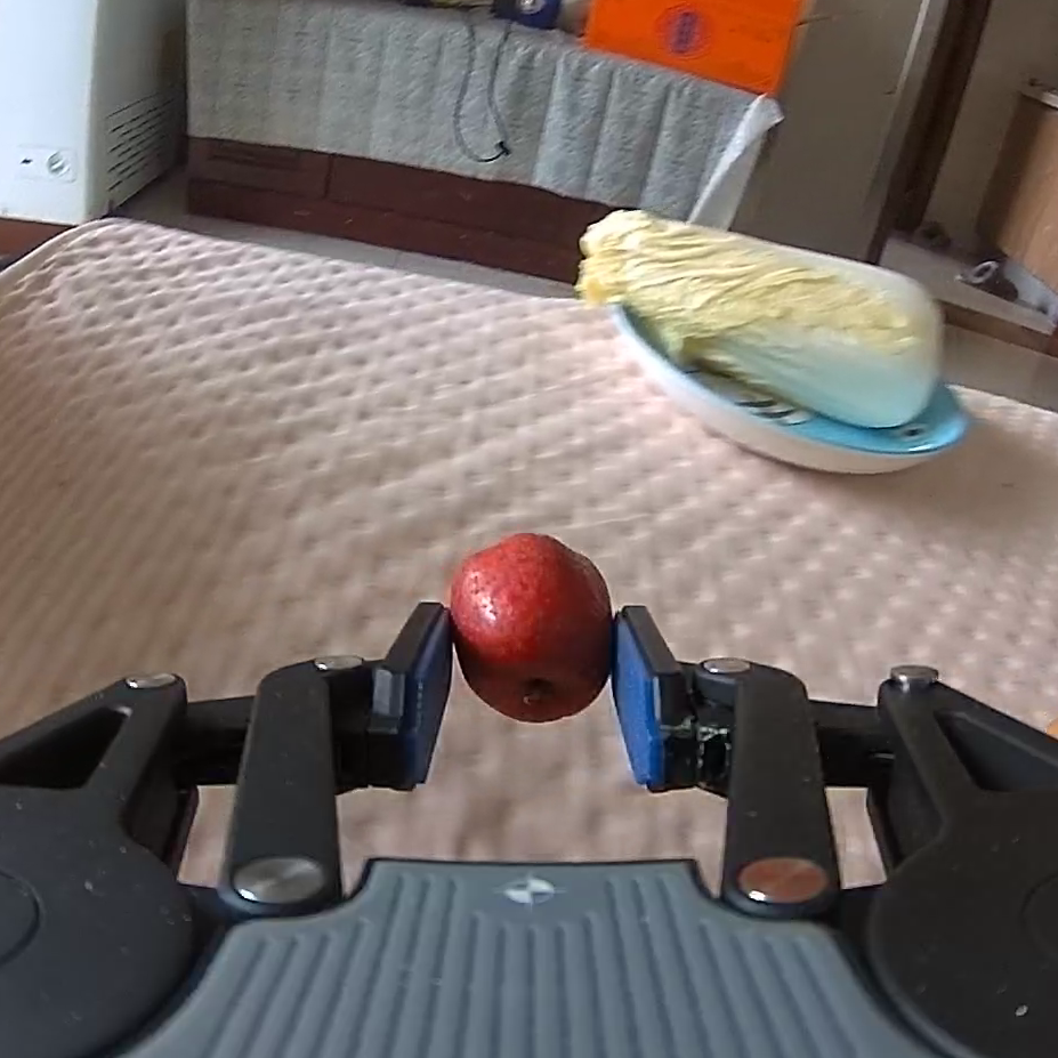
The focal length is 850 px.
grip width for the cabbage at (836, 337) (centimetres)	7.3
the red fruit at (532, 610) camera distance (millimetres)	142
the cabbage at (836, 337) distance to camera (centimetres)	40.4
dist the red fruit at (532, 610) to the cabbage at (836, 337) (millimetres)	312
